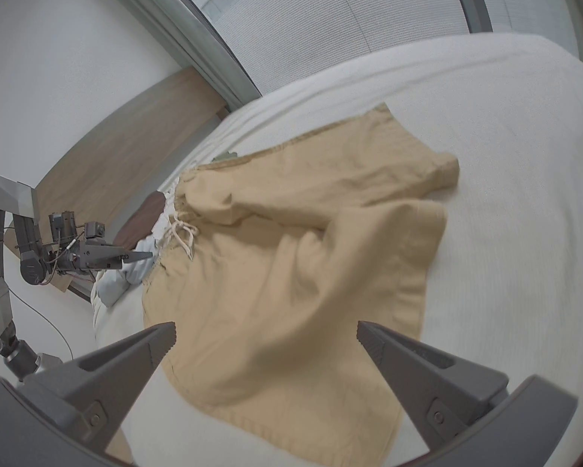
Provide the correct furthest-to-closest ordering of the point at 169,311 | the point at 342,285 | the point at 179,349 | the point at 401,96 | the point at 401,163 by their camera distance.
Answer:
the point at 401,96
the point at 169,311
the point at 179,349
the point at 401,163
the point at 342,285

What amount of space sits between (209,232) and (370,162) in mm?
271

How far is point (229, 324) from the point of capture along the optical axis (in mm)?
193

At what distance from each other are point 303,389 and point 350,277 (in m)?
0.10

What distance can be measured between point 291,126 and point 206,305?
17.11 inches

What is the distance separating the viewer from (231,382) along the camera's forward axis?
0.13 meters

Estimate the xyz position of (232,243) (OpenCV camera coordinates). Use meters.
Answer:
(-0.083, 0.014, 0.268)

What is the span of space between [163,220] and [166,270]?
0.14 m

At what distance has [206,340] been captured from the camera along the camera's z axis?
0.632 feet

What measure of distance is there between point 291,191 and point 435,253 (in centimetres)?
14.7

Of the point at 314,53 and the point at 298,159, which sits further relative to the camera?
the point at 314,53

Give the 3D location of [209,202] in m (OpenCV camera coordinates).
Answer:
(-0.135, -0.052, 0.300)

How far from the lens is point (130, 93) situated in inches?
28.04

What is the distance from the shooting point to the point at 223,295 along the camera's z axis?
0.716ft

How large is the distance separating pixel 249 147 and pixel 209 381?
52.1 cm

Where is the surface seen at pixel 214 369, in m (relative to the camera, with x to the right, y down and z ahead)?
(-0.062, 0.118, 0.138)

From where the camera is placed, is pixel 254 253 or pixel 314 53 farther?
pixel 314 53

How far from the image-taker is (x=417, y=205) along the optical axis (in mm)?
129

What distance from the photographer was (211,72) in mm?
957

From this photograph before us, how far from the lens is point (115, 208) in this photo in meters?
0.69

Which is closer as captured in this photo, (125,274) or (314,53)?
(125,274)

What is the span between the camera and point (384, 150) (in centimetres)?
23.7

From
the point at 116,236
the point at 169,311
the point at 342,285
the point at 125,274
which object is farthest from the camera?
the point at 116,236
